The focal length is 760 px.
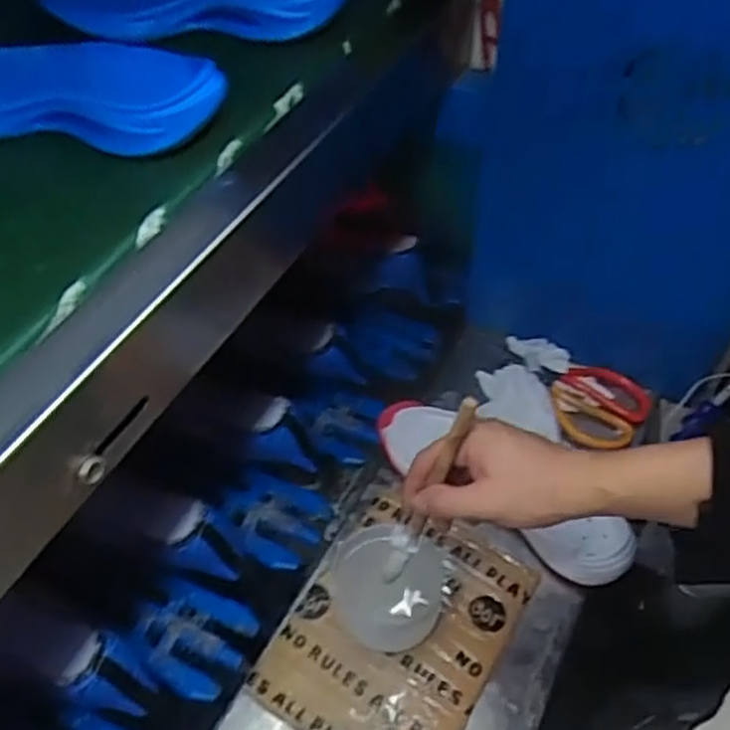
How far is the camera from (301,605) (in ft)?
2.35

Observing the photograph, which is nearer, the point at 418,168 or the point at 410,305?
the point at 418,168

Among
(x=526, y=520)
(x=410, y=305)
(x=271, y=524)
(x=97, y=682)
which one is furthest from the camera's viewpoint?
(x=410, y=305)

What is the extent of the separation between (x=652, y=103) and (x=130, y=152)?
45.7 centimetres

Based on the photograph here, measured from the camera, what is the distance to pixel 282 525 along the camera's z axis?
0.82 meters

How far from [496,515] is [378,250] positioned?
22.50 inches

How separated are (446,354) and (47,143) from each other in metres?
0.56

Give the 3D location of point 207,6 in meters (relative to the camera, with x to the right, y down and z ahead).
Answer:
(-0.132, -0.299, 0.638)

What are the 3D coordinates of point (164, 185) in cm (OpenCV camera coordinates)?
(-13.7, -12.3, 52.2)

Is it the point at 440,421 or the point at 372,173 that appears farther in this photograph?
the point at 372,173

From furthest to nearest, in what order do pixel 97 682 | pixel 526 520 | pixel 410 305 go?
1. pixel 410 305
2. pixel 97 682
3. pixel 526 520

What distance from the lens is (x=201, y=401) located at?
0.83 m

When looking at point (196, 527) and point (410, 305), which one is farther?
point (410, 305)

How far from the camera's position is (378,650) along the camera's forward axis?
26.85 inches

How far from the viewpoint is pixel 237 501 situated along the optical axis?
0.83m

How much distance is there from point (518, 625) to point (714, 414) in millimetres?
279

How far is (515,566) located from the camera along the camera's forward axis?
0.74m

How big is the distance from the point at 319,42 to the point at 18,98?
0.776ft

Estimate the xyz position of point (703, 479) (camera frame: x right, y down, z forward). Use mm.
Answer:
(207, 70, 468)

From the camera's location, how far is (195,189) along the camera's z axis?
0.50 metres

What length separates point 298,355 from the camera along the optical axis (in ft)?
2.96

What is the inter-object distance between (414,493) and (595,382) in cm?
43.2

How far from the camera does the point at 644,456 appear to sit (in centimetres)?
49.1
